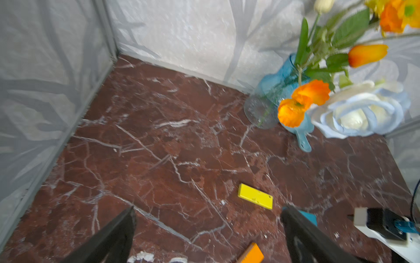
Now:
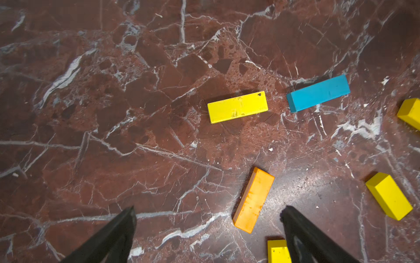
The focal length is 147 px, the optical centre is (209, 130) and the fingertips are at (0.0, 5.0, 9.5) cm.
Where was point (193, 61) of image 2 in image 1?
[241, 157]
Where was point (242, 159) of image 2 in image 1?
[247, 231]
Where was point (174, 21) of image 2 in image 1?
[240, 135]
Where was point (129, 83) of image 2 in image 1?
[205, 146]
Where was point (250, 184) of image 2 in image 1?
[246, 253]
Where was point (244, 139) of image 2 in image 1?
[252, 218]
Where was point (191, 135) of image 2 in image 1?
[223, 195]
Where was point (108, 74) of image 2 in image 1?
[198, 136]
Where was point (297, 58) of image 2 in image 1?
[292, 190]
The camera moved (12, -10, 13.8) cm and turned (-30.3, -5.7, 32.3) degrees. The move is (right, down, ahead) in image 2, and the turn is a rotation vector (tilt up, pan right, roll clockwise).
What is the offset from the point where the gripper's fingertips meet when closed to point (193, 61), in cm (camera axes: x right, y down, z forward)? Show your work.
Same point in image 1: (241, 157)
Lens distortion: small
With the camera's turn undone = (241, 157) rotated by (30.3, 5.7, -32.3) degrees = (247, 52)
Disparity in x = 247 − 193 = 54 px
Pixels from centre = 247 − 209 = 38 px
Depth = (focal length × move right − pixels from centre × move ahead) ÷ disparity = (147 × 12 − 38 × 13.8) ÷ 54 = (1764 − 524.4) ÷ 54 = 1239.6 ÷ 54 = 23.0 cm
Right of the camera ≈ -2.4 cm
Down from the camera ≈ -10.1 cm
From the fingertips = (right, down, depth) − fingertips = (-2.4, -10.1, 23.0) − (0.0, 5.0, 9.5) = (-2.4, -15.1, 13.5) cm
If I closed now, would that point be between the fingertips? no
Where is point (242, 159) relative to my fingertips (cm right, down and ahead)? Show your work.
Same point in image 1: (247, 231)
Lens distortion: small, but non-square pixels can throw off triangulation
Estimated depth ≈ 23.6 cm
Right of the camera ≈ 5.4 cm
Down from the camera ≈ 4.3 cm
From the fingertips = (right, down, depth) − fingertips = (5.4, 4.3, 23.6) − (0.0, 5.0, 9.5) = (5.4, -0.7, 14.1) cm
If I closed now, would that point be between the fingertips? no
